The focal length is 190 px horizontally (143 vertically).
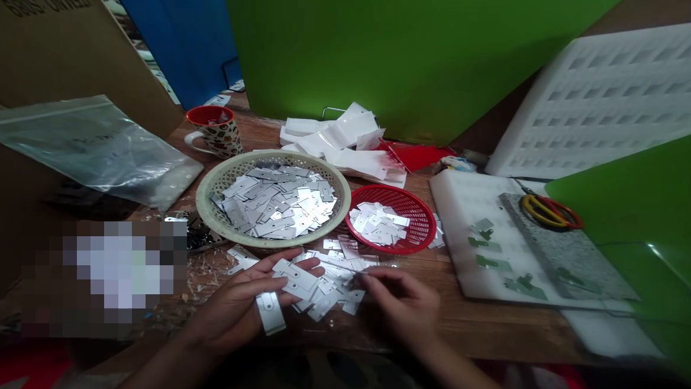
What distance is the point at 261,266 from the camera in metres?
0.235

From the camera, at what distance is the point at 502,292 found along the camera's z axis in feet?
1.006

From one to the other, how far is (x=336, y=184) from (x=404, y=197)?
0.485ft

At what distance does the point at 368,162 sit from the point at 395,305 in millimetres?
345

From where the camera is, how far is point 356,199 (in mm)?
387

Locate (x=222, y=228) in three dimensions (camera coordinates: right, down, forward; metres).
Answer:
(-0.163, 0.060, 0.228)

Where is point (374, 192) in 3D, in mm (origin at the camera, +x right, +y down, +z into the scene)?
(58, -5, 388)

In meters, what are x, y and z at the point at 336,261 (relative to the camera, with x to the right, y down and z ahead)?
(-0.016, 0.154, 0.321)

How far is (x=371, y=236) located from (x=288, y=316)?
0.208 metres

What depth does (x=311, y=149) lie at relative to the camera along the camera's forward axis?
0.430 meters

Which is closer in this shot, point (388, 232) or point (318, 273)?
point (318, 273)

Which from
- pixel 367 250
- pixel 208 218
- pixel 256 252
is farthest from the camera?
pixel 367 250

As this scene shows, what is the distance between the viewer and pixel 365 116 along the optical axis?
0.489 meters

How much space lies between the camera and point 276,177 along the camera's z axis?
0.331m

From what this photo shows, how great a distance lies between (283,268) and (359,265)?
14.3 cm

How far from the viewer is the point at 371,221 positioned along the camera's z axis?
379 mm

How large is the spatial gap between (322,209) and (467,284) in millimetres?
303

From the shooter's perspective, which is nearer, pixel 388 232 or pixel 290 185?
pixel 290 185

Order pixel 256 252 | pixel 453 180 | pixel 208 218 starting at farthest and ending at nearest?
pixel 453 180, pixel 256 252, pixel 208 218

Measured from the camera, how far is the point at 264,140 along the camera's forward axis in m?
0.470

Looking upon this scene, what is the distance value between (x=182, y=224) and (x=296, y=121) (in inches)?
15.91

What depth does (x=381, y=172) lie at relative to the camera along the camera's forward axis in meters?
0.432

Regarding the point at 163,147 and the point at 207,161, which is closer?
the point at 163,147
